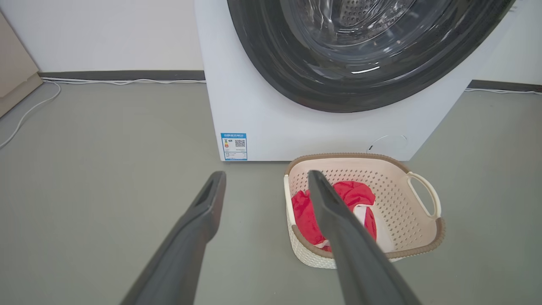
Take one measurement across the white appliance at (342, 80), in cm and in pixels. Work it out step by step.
True size ≈ 59.3 cm
Edge pixels: (206, 80), (471, 80)
Size in pixels = 471 - 206 = 265 px
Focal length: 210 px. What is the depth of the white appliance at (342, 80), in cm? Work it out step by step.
Depth = focal length × true size / size in pixels = 210 × 59.3 / 265 = 47.0 cm
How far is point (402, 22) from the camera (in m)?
0.387
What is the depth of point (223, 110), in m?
0.493
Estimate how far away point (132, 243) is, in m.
0.482
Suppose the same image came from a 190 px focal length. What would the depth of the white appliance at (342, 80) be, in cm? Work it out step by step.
Depth = focal length × true size / size in pixels = 190 × 59.3 / 265 = 42.5 cm
